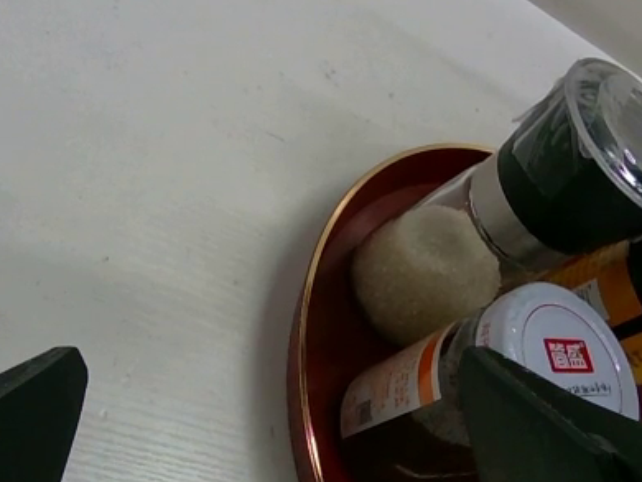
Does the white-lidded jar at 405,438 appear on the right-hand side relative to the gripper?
yes
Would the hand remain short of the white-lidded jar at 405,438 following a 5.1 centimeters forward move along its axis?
no
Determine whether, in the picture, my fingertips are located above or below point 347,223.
below
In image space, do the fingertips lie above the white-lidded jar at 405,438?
yes
